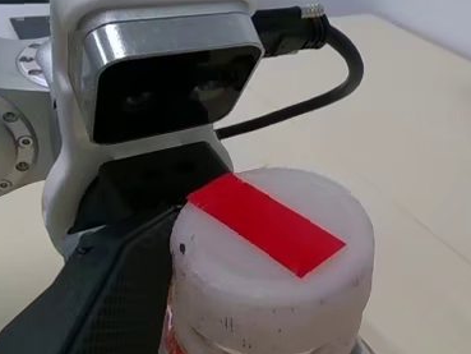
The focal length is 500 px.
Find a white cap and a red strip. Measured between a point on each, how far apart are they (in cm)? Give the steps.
White cap: pixel (268, 331), depth ~ 8.8 cm
Red strip: pixel (275, 229), depth ~ 9.8 cm
Gap across the image ~ 1.7 cm
Depth gap = 9.8 - 8.8 = 1.0 cm
Total distance = sqrt(gap across the image**2 + depth gap**2) = sqrt(1.7**2 + 1.0**2) = 2.0 cm
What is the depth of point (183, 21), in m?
0.111
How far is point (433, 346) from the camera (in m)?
0.298
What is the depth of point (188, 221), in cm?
10.0
